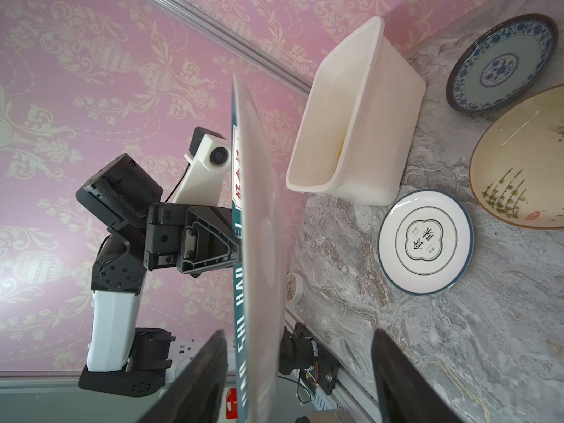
Facing the lens head-on, would the cream plate @ [553, 170] be off to your right or left? Answer in JSON.
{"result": "left"}
If the photo were flipped horizontally, which side would the cream plate @ [553, 170] be on, right or left? Answer in JSON.
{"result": "left"}
Which way should the camera turn, left or right, for the white plate @ [426, 239] to still be visible after whatever is at the centre of the current view has left the frame? Answer in JSON.
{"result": "right"}
